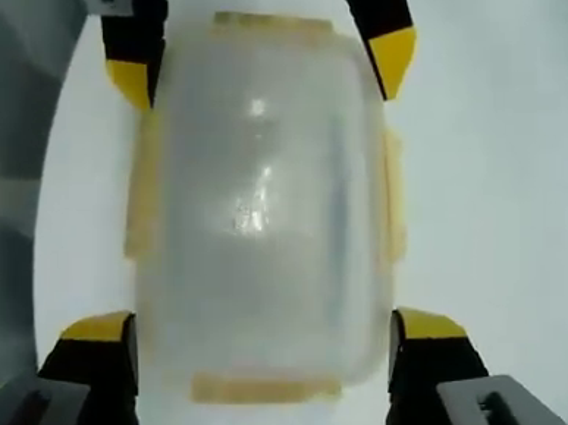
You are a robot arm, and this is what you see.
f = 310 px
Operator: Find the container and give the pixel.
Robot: (259, 224)
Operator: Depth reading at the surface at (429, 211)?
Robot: 215 millimetres
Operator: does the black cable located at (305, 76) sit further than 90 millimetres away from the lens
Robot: Not in view
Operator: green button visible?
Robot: No
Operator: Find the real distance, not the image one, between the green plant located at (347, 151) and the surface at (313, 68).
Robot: No green plant in view
